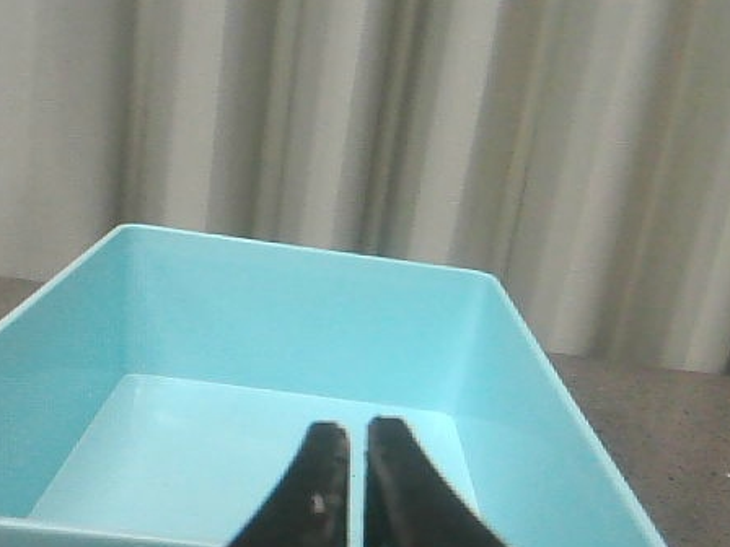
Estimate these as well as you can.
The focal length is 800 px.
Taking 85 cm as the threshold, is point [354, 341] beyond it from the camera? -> No.
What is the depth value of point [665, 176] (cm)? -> 67.9 cm.
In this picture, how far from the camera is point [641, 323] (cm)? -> 71.5 cm.
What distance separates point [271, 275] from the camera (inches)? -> 19.6 in.
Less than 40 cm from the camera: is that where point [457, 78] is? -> No.
